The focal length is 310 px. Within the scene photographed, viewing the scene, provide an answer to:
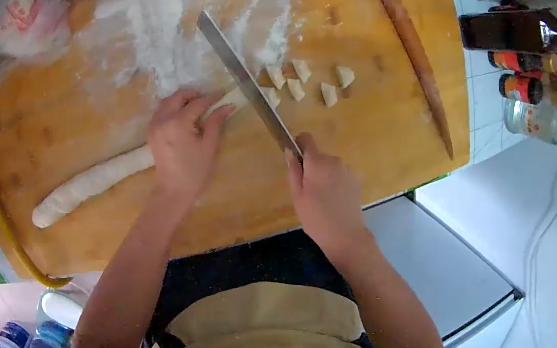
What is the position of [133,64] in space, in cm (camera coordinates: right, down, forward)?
(-17.7, -13.6, 34.0)

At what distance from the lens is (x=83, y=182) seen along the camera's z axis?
0.366 m

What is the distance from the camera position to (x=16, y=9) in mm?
228

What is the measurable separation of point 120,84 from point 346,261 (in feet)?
1.112

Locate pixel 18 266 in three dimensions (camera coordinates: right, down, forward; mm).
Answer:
(-463, 185, 409)

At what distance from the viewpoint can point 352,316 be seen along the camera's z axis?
0.398 metres

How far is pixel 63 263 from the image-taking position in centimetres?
41.3

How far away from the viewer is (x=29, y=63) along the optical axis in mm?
286

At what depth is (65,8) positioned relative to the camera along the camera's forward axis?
10.57 inches

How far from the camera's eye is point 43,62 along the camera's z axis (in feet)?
0.973

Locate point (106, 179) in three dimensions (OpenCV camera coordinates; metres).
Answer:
(-0.227, 0.010, 0.373)

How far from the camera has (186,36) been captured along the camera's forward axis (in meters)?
0.342

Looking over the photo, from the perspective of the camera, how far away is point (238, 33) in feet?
1.164
